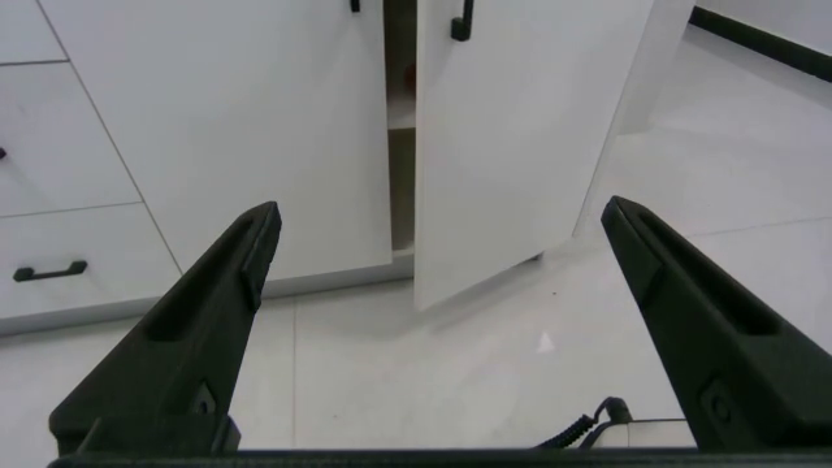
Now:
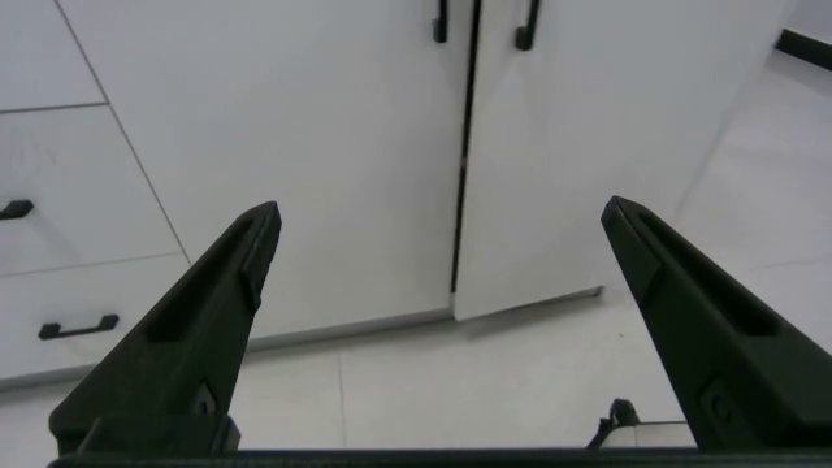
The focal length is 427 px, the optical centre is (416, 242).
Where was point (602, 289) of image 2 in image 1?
[542, 253]
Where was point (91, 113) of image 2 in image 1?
[55, 71]
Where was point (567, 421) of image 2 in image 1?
[498, 369]
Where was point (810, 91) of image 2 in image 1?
[767, 85]
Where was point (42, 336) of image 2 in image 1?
[16, 278]
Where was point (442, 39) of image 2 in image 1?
[356, 9]
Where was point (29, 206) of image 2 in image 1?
[2, 153]
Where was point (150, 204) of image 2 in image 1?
[111, 156]
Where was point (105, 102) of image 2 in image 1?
[66, 59]
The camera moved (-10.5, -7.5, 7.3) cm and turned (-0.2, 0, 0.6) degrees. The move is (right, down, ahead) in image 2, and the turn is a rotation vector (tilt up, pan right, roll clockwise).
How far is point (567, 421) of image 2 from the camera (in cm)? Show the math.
In image 1: (498, 369)
Lens distortion: small
With the camera's turn undone = (498, 369) rotated by (0.2, 0, -0.6) degrees = (499, 367)
Parallax in x = 499 - 567 = -68 px
Pixels from centre = 499 - 416 = 83 px
Depth = (focal length * move right - pixels from centre * move ahead) / parallax = (427 * (-10.5) - 83 * 7.3) / (-68) = (-4483.5 - 605.9) / (-68) = -5089.4 / (-68) = 74.8 cm
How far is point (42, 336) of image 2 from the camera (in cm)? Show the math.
In image 1: (16, 278)
Lens distortion: small
With the camera's turn undone = (16, 278) rotated by (0.2, 0, -0.6) degrees = (17, 281)
Parallax in y = 281 - 336 = -55 px
Pixels from centre = 281 - 242 = 39 px
Depth = (focal length * move down - pixels from centre * move ahead) / parallax = (427 * (-7.5) - 39 * 7.3) / (-55) = (-3202.5 - 284.7) / (-55) = -3487.2 / (-55) = 63.4 cm
